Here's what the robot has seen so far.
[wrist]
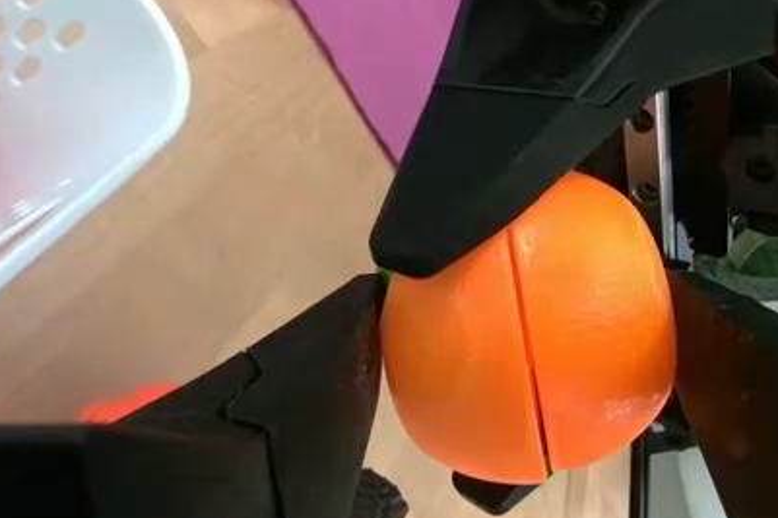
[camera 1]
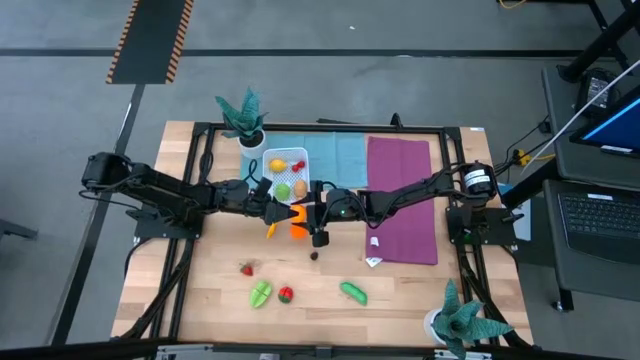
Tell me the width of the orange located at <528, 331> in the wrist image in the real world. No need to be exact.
The orange located at <528, 331> in the wrist image measures 48 mm across.

